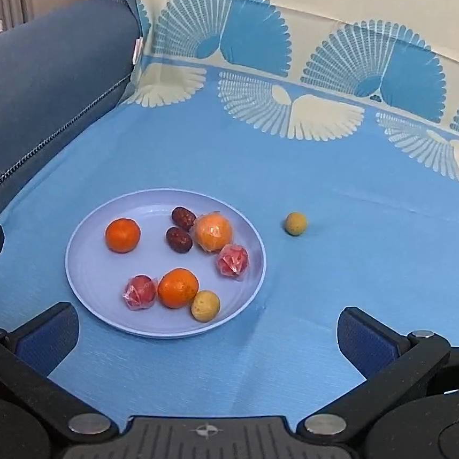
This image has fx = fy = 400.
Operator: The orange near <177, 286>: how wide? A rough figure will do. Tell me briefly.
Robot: The orange near <177, 286> is approximately 4 cm in width.
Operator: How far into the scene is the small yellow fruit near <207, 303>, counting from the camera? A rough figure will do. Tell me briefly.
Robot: The depth of the small yellow fruit near <207, 303> is 34 cm.
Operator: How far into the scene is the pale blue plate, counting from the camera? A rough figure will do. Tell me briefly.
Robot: The estimated depth of the pale blue plate from the camera is 38 cm.
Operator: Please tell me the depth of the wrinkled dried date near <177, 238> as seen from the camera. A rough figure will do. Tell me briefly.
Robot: The range from the camera to the wrinkled dried date near <177, 238> is 41 cm.
